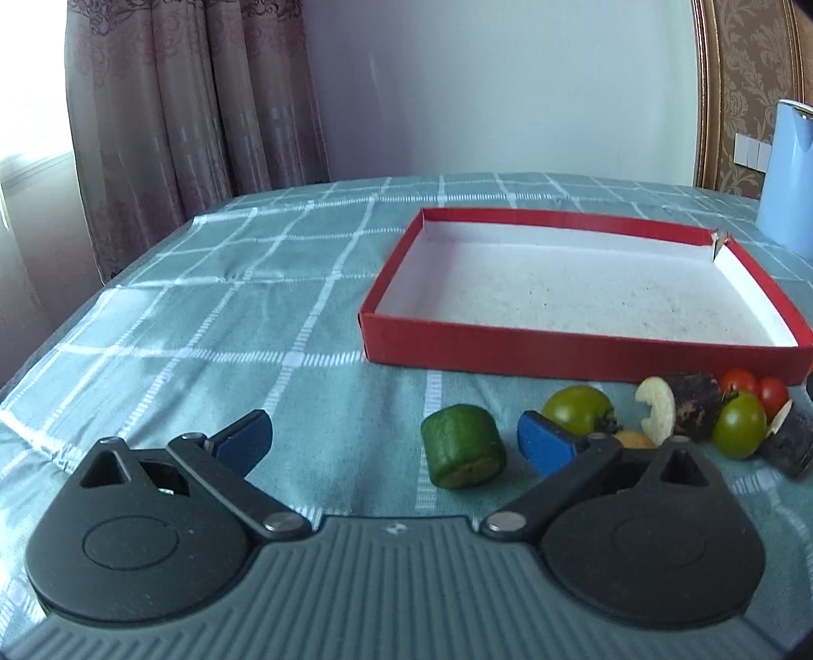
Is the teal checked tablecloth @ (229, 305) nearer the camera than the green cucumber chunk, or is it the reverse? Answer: The green cucumber chunk
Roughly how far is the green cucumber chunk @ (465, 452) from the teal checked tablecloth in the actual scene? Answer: Approximately 241 millimetres
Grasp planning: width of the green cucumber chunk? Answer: Approximately 32 millimetres
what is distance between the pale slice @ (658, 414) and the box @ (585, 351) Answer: Approximately 52 millimetres
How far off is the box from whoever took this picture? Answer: Approximately 176 millimetres
